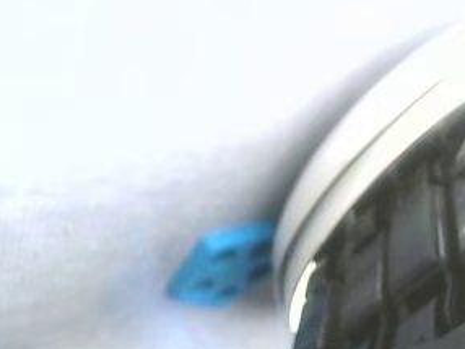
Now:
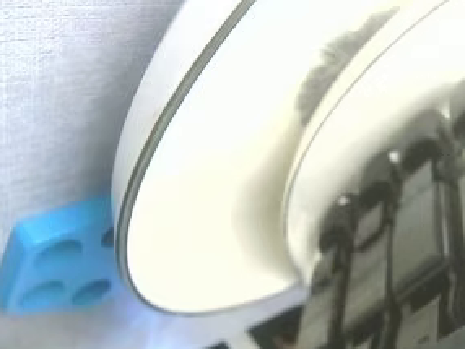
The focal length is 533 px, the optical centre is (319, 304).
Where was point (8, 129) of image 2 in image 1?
[227, 172]
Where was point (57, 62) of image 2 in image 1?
[265, 136]
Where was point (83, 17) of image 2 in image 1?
[285, 113]
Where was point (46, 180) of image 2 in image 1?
[229, 208]
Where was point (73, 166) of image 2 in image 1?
[246, 201]
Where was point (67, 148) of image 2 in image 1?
[248, 188]
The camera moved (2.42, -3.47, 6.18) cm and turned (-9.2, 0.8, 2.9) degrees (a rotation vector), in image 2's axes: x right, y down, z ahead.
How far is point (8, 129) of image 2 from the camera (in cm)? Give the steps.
Match in image 1: (227, 172)
Lens distortion: small
Corrected for the turn = (227, 172) rotated by (9.2, -0.8, -2.9) degrees = (205, 82)
Shift in x = 205 - 8 = 197 px
Pixels from centre = 205 - 319 = -114 px
Depth = (focal length × move right - pixels from centre × move ahead) / shift = (533 × 2.42 - (-114) × 6.18) / 197 = (1289.86 - (-704.52)) / 197 = 1994.38 / 197 = 10.1 cm
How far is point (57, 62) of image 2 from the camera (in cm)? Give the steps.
Match in image 1: (265, 136)
Lens distortion: small
Corrected for the turn = (265, 136) rotated by (9.2, -0.8, -2.9) degrees = (242, 39)
Shift in x = 242 - 57 = 185 px
Pixels from centre = 242 - 319 = -77 px
Depth = (focal length × move right - pixels from centre × move ahead) / shift = (533 × 2.42 - (-77) × 6.18) / 185 = (1289.86 - (-475.86)) / 185 = 1765.72 / 185 = 9.5 cm
